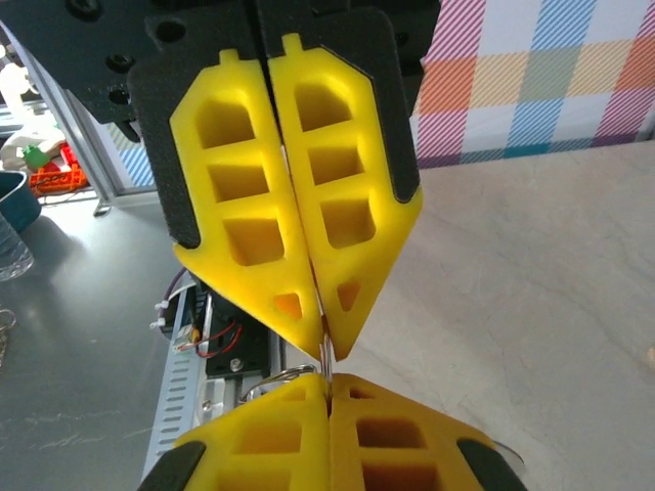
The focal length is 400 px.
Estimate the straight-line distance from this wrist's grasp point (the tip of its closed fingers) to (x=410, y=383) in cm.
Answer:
34.7

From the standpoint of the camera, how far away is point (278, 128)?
8.0cm

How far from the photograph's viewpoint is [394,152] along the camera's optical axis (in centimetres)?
7.9

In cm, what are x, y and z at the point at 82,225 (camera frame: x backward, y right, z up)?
(-66.0, -39.8, 3.5)

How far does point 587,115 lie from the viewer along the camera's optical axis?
2.407ft

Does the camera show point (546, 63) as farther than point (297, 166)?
Yes

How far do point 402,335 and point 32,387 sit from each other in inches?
16.38

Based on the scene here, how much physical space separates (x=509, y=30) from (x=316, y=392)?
710 millimetres

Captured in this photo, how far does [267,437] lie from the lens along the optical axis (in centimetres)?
7.3

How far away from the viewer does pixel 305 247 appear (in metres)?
0.08

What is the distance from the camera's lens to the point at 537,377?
1.325 feet

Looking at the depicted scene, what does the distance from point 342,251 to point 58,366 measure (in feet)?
1.66

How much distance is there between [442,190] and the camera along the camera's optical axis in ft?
2.14

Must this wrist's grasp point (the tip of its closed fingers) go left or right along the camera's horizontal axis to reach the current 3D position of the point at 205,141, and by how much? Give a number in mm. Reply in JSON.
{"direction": "left", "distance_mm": 25}

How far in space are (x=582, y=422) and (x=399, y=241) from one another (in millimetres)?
400

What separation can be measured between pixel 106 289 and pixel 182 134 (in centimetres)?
54.4

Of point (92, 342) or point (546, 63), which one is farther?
point (546, 63)

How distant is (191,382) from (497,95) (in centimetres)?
65.3

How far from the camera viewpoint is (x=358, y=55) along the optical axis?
7.9cm

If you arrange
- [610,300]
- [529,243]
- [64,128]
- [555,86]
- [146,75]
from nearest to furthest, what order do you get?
[146,75]
[610,300]
[529,243]
[64,128]
[555,86]

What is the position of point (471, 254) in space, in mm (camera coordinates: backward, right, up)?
(-540, 200, -10)

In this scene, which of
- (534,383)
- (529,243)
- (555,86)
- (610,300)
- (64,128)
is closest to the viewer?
(534,383)

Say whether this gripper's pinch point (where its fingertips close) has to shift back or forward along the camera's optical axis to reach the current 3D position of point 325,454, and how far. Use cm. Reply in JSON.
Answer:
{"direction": "back", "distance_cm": 3.2}

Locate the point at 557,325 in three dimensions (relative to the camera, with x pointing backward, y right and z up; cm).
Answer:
(-44.7, 26.3, -8.8)

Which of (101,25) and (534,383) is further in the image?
(534,383)

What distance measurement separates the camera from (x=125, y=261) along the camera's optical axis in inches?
23.01

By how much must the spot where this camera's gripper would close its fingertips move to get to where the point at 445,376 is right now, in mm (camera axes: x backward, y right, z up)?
(-320, 125, -99)
